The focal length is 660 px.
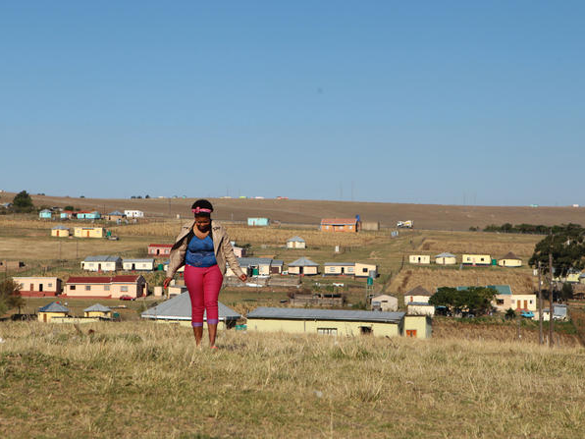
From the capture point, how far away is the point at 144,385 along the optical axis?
7.71 metres

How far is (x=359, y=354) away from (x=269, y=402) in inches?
155

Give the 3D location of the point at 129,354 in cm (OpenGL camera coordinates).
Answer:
(-227, -187, -922)

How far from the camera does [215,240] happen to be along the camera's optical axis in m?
11.3

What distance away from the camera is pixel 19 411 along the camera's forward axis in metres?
6.58

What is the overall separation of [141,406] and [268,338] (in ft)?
25.9

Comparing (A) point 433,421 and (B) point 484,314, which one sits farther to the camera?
(B) point 484,314

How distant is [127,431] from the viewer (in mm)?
6201

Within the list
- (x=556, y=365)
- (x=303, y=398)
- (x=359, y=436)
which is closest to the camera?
(x=359, y=436)

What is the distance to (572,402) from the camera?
807 centimetres

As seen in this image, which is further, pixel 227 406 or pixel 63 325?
pixel 63 325

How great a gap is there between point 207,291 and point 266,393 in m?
3.75

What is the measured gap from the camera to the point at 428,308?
58.0m

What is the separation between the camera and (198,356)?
375 inches

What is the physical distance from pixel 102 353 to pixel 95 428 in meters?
3.11

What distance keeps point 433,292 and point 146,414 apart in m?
63.1

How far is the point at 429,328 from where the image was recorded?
36487 millimetres

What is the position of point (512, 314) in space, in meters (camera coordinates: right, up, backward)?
(18.83, -8.14, -56.48)

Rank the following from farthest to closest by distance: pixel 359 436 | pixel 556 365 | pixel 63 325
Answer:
pixel 63 325 > pixel 556 365 > pixel 359 436

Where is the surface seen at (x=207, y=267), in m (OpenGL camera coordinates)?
(-1.45, -0.82, -11.31)

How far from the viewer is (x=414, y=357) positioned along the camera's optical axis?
36.4 feet

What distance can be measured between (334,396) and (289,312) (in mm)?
24181

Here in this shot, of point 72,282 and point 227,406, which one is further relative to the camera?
point 72,282
